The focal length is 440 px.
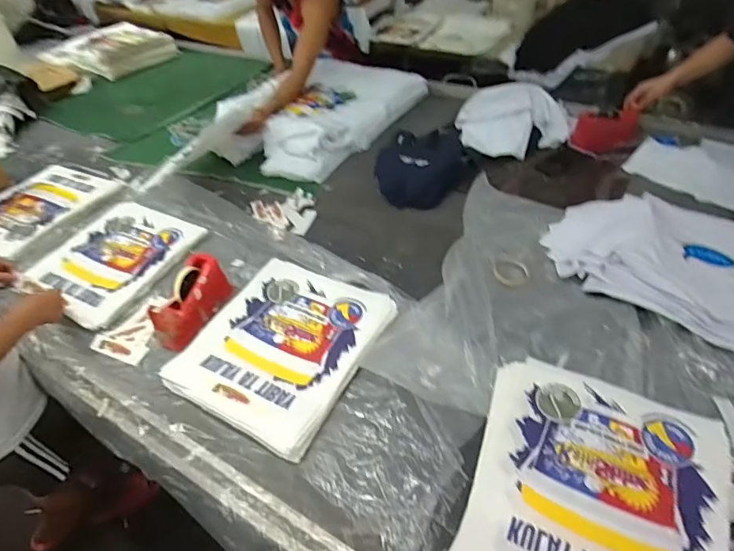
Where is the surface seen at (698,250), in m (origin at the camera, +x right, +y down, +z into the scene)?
(0.780, -0.059, 1.027)

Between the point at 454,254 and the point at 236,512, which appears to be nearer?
the point at 236,512

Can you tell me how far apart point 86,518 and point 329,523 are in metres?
1.205

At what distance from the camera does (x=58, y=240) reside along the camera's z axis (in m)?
1.272

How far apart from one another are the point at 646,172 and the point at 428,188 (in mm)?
898

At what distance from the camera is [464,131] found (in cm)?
154.4

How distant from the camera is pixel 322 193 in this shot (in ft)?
4.407

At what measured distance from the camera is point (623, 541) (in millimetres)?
616

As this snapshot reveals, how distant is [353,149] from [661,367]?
110.8 cm

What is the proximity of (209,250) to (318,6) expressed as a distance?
3.716ft

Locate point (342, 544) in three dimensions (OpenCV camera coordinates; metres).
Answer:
(-0.035, 0.399, 0.656)

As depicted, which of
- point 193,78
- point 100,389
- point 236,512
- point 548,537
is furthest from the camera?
point 193,78

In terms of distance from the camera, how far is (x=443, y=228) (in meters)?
1.168

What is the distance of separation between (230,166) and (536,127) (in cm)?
108.8

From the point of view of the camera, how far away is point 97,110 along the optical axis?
2.018 m

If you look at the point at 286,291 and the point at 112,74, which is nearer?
the point at 286,291

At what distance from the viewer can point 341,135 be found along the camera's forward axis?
1501 mm

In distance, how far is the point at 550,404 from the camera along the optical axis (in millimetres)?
772

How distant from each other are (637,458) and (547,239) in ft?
1.909

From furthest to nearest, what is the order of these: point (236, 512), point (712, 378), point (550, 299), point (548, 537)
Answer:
point (550, 299) > point (712, 378) > point (236, 512) > point (548, 537)

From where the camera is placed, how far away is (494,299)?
991 mm

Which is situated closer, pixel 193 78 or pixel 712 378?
pixel 712 378

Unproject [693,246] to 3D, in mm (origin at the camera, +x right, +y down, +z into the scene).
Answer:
(788, -70, 1052)
